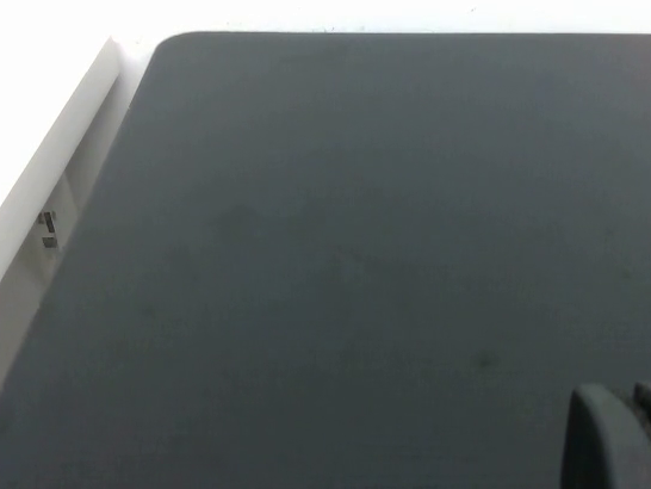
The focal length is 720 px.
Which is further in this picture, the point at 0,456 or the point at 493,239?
the point at 493,239

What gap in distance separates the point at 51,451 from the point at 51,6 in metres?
0.46

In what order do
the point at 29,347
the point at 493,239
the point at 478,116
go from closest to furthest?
the point at 29,347
the point at 493,239
the point at 478,116

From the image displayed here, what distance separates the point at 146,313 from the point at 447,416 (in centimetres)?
15.5

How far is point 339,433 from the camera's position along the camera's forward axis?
11.76 inches

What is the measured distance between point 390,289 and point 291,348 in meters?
0.06

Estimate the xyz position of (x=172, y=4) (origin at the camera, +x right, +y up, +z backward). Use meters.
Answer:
(-0.131, 0.207, -0.628)

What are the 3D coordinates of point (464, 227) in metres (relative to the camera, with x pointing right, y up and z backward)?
(0.078, 0.010, -0.400)

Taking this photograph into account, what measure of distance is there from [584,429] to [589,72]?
0.50 meters

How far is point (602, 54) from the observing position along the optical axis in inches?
22.00

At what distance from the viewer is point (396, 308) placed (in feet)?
1.16

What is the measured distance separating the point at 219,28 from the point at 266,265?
1.137 ft

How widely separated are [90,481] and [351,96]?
0.33 metres

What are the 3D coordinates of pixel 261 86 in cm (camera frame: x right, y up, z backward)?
(-4.7, 11.7, -53.6)

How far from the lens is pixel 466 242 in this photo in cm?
39.0

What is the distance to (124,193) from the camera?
17.18 inches

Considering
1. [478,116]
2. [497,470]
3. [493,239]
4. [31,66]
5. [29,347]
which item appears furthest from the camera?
[31,66]

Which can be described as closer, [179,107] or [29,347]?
[29,347]

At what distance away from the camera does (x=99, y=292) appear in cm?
36.9

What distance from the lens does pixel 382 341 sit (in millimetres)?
337

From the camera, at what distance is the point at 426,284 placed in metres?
0.37

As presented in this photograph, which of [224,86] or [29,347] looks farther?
[224,86]

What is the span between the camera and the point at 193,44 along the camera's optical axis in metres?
0.59
